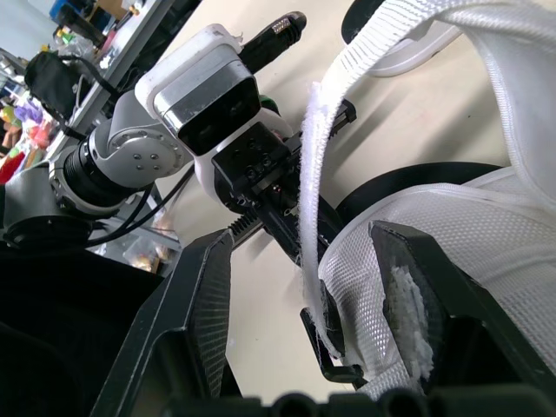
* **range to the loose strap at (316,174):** 8.3 cm.
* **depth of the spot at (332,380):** 10.7 cm.
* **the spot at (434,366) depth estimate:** 6.6 cm.
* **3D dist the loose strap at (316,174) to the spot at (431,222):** 5.5 cm.
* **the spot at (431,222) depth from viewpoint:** 11.5 cm.
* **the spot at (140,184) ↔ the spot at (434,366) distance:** 24.5 cm.
